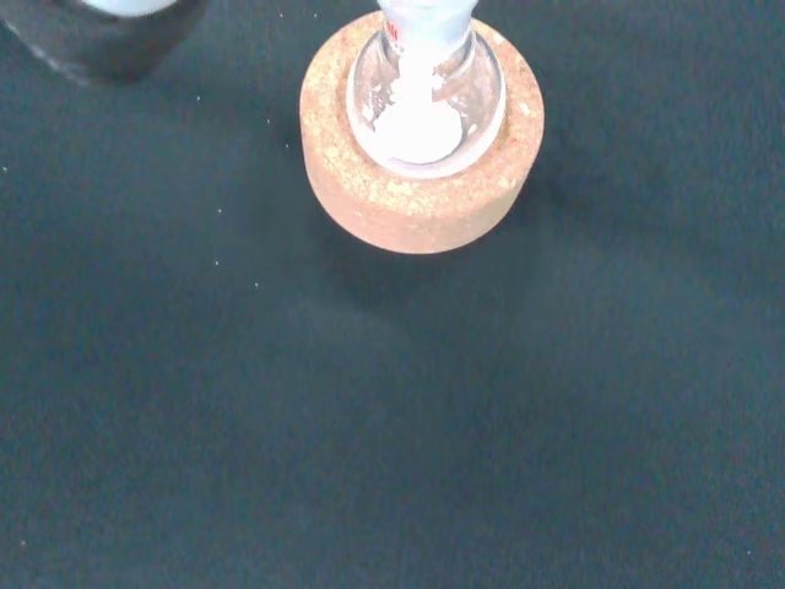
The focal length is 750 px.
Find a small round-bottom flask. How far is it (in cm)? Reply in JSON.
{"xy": [426, 80], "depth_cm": 21.7}
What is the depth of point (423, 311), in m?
0.25
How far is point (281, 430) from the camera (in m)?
0.23
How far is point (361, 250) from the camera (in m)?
0.25
